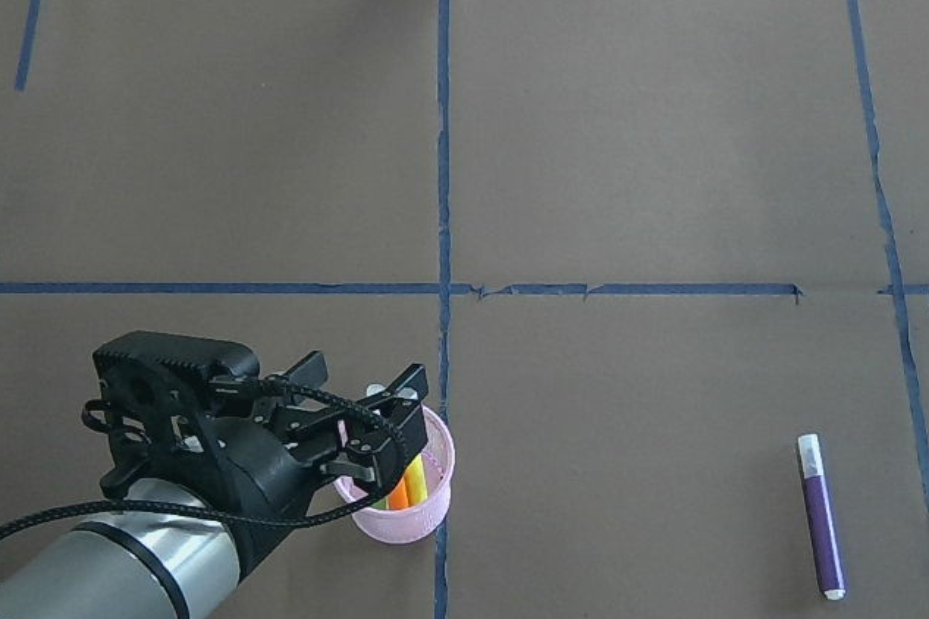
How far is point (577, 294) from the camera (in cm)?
89.8
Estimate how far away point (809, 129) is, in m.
0.969
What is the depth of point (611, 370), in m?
0.873
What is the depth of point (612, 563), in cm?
81.6
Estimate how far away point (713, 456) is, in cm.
84.8
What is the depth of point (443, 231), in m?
0.922
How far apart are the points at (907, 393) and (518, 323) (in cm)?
33.3
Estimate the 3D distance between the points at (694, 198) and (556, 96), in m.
0.167
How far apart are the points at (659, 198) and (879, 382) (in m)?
0.251
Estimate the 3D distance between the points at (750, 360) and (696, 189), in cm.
17.2
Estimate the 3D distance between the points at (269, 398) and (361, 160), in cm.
40.3
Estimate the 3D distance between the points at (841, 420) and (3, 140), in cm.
78.8
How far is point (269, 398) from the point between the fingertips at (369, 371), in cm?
7.7
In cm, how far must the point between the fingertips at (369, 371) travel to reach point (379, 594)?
22.2
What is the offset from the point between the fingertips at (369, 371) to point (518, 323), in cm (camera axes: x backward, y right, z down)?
-23.1, 10.8, -5.1
